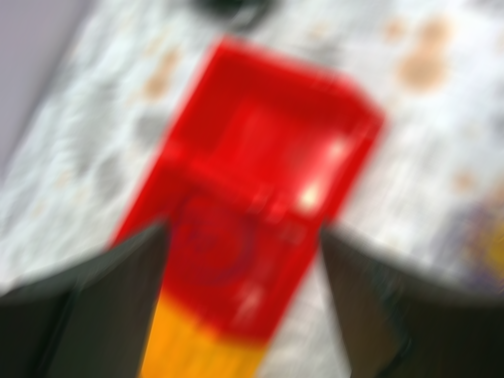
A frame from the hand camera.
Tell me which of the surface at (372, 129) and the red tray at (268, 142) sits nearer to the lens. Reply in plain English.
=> In the comparison between the surface at (372, 129) and the red tray at (268, 142), the closer to the camera is the surface at (372, 129).
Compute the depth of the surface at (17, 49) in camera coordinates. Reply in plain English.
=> The surface at (17, 49) lies at roughly 0.416 m from the camera.
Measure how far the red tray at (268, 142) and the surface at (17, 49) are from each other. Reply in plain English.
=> The red tray at (268, 142) and the surface at (17, 49) sit about 0.369 m from each other.
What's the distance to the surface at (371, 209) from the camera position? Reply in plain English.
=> The distance from the camera to the surface at (371, 209) comes out to 0.308 m.
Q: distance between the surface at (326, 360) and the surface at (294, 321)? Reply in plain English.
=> In the real scene, the surface at (326, 360) and the surface at (294, 321) are separated by 0.046 m, point to point.
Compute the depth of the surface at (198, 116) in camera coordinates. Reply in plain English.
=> The distance from the camera to the surface at (198, 116) is 0.313 m.
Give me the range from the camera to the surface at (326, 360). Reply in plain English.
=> The depth of the surface at (326, 360) is 0.302 m.
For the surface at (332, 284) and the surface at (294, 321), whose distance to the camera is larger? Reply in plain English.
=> Given the surface at (332, 284) and the surface at (294, 321), the farther one from the lens is the surface at (294, 321).
